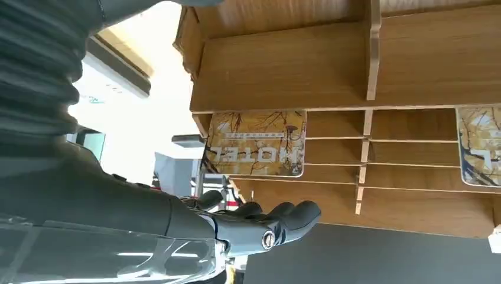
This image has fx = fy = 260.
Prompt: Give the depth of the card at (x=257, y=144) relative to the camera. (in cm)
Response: Depth: 13.2 centimeters.

